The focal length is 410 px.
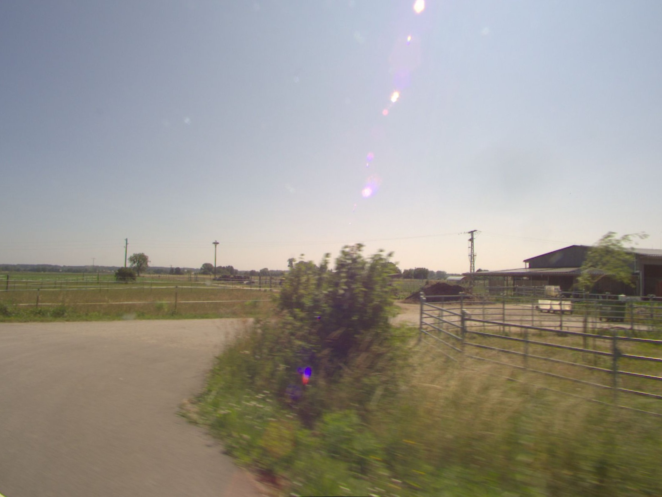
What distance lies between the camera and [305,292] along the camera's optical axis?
8472 mm

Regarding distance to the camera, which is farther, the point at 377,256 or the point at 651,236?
the point at 651,236

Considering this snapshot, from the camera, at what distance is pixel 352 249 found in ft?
20.9

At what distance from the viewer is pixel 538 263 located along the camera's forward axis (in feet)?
196

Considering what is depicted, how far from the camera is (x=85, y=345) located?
27.0 feet

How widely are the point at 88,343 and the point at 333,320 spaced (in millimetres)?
5950

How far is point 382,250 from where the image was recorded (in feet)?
20.0

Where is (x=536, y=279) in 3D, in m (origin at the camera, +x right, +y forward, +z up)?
(30.60, 60.22, -4.42)

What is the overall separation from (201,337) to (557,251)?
190ft

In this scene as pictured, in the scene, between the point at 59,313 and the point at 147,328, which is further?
the point at 59,313

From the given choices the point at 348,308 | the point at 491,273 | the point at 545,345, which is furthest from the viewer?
the point at 491,273

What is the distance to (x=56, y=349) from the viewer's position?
7640 mm

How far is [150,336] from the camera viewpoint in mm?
9908

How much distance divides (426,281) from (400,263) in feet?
116

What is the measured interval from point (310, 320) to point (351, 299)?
670 millimetres

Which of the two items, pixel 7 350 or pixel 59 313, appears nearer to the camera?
pixel 7 350

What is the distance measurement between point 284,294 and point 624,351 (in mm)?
14015

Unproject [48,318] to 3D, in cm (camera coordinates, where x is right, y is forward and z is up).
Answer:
(-885, 1275, -211)

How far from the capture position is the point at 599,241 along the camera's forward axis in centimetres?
1230

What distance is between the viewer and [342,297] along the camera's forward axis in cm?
590

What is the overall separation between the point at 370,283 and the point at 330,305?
0.72m

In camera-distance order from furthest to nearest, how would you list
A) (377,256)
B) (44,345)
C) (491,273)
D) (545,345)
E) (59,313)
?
(491,273), (545,345), (59,313), (44,345), (377,256)

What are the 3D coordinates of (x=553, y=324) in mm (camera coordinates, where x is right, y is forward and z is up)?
(12499, 22622, -4090)
